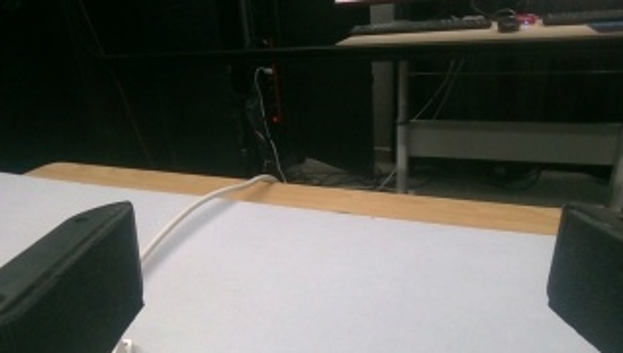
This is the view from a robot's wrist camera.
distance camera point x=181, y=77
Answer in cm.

~164.7 cm

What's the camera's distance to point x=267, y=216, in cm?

~45.3 cm

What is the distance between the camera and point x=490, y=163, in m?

~2.159 m

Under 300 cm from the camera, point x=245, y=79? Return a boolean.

true

